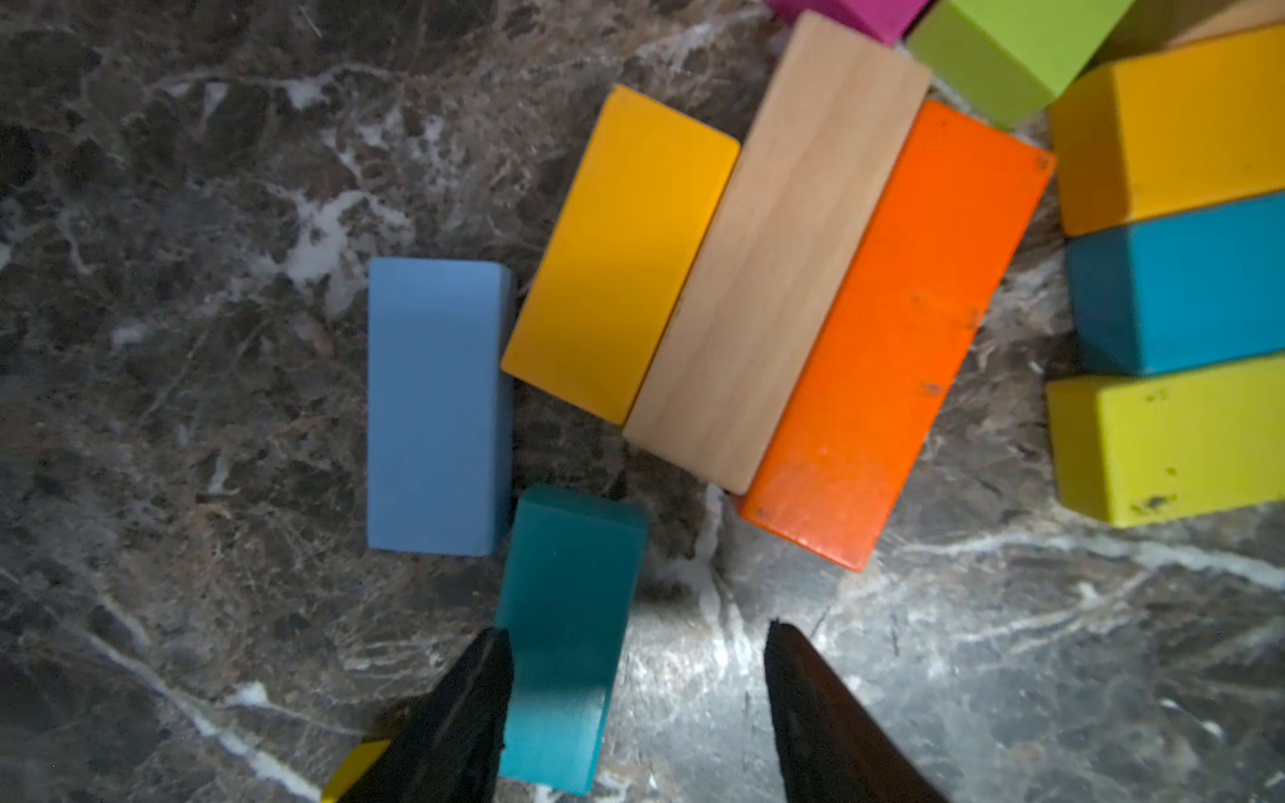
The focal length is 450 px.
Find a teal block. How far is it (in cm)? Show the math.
Pixel: (566, 611)
Endpoints: (496, 625), (620, 653)
Size in pixels = √((620 − 496)² + (653 − 625)²) = 127 px
True size ≈ 2.8 cm
Distance from the camera = focal length × true size ÷ size in pixels = 450 × 2.8 ÷ 127 = 9.9 cm
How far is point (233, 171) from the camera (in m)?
0.11
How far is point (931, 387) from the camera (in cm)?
9.4
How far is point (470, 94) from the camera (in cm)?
10.7
